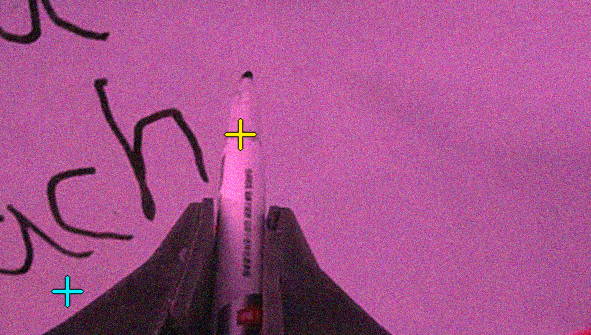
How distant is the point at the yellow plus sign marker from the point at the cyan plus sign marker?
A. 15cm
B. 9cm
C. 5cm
A.
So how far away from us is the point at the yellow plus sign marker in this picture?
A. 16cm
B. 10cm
A.
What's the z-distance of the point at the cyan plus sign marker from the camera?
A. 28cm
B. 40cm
A.
